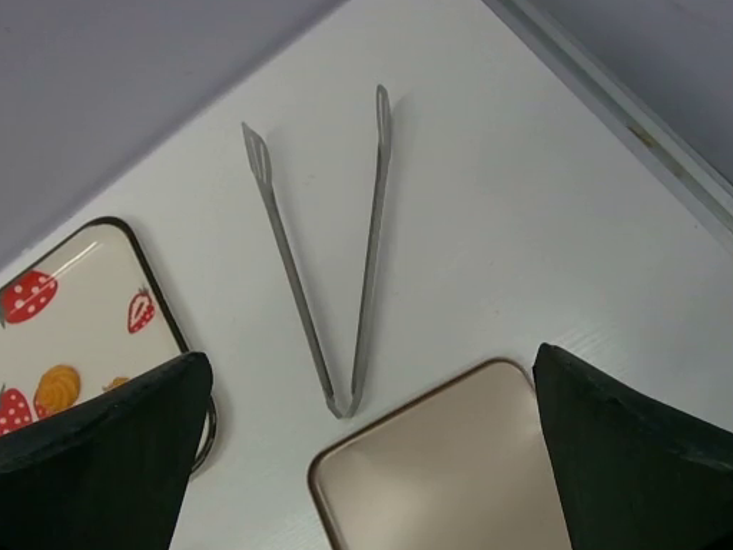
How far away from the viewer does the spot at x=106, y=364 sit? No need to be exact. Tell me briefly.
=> I'd say 51 centimeters.
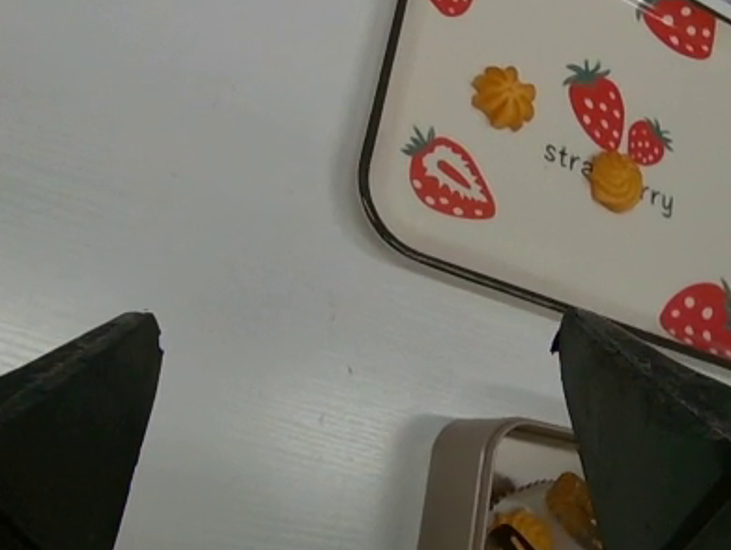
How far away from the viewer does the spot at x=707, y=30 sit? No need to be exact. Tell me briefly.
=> I'd say 53 centimeters.
